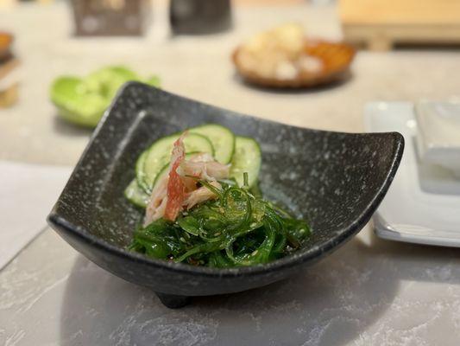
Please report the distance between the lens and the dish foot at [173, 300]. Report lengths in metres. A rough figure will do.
Roughly 0.38 m.

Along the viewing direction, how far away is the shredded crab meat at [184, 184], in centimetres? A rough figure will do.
Roughly 39 cm.

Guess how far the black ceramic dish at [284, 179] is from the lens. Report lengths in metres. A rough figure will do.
Roughly 0.45 m.

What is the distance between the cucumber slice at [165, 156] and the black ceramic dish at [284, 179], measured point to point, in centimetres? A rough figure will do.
Roughly 6 cm.

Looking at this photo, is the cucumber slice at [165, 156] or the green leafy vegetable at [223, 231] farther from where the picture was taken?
The cucumber slice.

